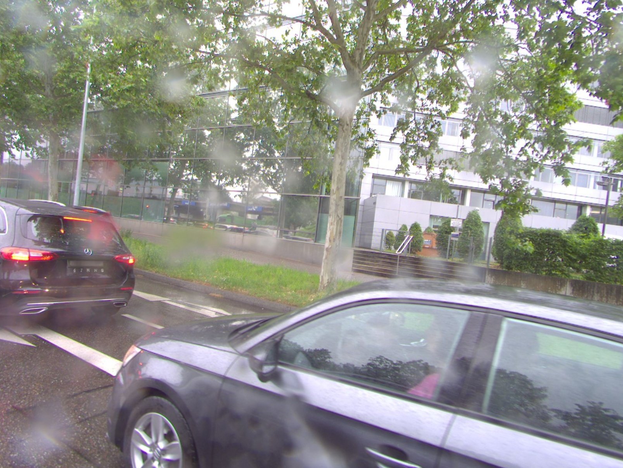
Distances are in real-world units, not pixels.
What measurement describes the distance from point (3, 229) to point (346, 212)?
23.4 feet

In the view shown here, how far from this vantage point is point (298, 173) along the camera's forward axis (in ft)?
107

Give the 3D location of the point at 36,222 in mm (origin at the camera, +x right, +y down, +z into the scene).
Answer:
(-3308, -129, 4634)

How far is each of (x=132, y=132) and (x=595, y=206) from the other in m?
52.1

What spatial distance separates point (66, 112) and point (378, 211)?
27425 mm

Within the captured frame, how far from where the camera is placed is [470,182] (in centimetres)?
4454

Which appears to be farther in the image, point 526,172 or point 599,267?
point 599,267

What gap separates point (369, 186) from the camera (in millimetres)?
43690

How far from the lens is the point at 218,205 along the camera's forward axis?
24692 millimetres

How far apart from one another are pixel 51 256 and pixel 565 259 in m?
16.6

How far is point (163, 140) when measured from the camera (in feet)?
58.9

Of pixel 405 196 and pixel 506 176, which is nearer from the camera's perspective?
pixel 506 176

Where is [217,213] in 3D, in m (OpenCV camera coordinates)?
(-6.08, -1.28, 24.80)

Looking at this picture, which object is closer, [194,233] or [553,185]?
[194,233]

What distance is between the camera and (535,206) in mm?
9124

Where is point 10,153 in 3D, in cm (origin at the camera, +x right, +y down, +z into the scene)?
(-1958, -501, 2520)

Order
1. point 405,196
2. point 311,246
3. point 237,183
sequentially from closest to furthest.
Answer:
point 311,246 < point 237,183 < point 405,196

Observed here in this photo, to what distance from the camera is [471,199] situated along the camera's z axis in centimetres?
4924

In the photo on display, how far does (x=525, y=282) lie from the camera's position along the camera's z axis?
15.4 metres

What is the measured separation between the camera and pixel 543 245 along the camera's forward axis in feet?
50.1

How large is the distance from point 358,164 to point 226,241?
13.1 meters

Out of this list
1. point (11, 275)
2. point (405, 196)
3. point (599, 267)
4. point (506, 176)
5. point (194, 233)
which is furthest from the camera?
point (405, 196)

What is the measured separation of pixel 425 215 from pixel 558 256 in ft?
76.1
